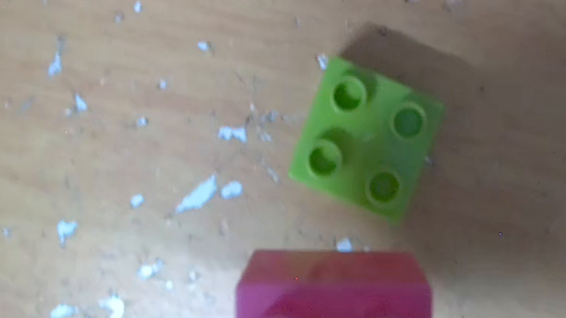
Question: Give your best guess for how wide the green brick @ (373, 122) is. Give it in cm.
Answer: 3.1 centimetres

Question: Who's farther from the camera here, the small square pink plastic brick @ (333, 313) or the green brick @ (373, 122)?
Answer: the green brick

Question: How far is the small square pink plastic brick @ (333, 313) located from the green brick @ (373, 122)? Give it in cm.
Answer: 5.8 centimetres

